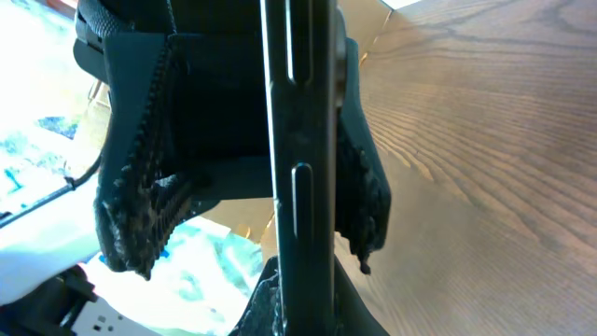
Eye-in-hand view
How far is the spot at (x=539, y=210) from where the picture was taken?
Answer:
That's 28.5 cm.
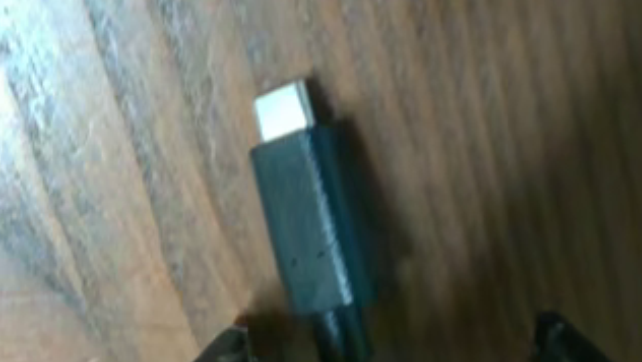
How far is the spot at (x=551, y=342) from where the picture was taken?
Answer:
That's 8.3 cm.
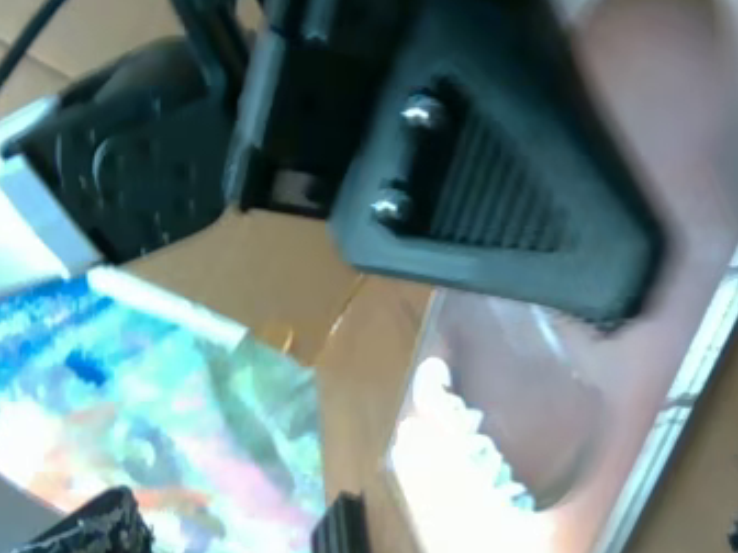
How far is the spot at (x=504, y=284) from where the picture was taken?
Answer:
That's 11.9 cm.
